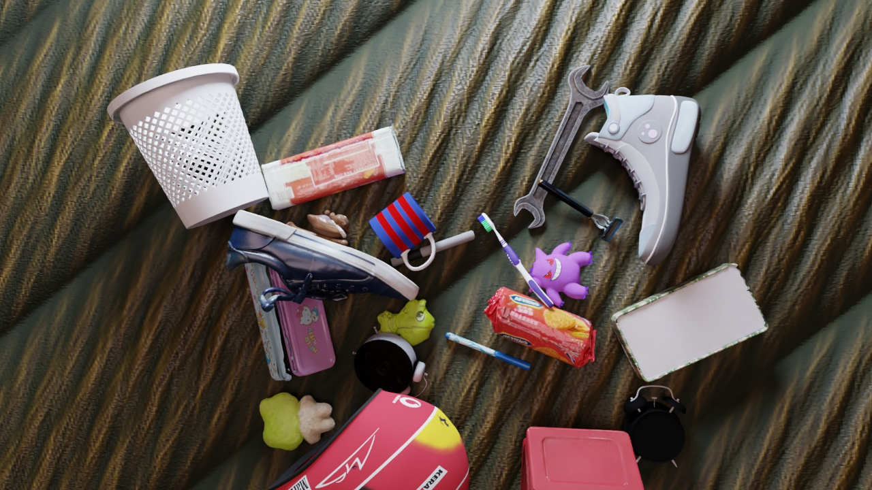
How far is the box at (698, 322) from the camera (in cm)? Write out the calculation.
Endpoints: (624, 351), (752, 294)
Physical size ≈ 21.2 cm
Apparent size = sqrt((752 - 624)^2 + (351 - 294)^2) = 140 px
Focal length ≈ 630 px
Distance from the camera = focal length * physical size / apparent size = 630 * 21.2 / 140 = 95.4 cm
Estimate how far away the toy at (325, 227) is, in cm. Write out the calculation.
Endpoints: (306, 216), (348, 228)
Physical size ≈ 6.9 cm
Apparent size = sqrt((348 - 306)^2 + (228 - 216)^2) = 44 px
Distance from the camera = focal length * physical size / apparent size = 630 * 6.9 / 44 = 98.8 cm
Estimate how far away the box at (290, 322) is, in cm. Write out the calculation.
Endpoints: (261, 264), (288, 380)
Physical size ≈ 19.2 cm
Apparent size = sqrt((288 - 261)^2 + (380 - 264)^2) = 119 px
Distance from the camera = focal length * physical size / apparent size = 630 * 19.2 / 119 = 101.6 cm
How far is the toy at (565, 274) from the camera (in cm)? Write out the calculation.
Endpoints: (561, 243), (561, 307)
Physical size ≈ 9.8 cm
Apparent size = 307 - 243 = 64 px
Distance from the camera = focal length * physical size / apparent size = 630 * 9.8 / 64 = 96.5 cm
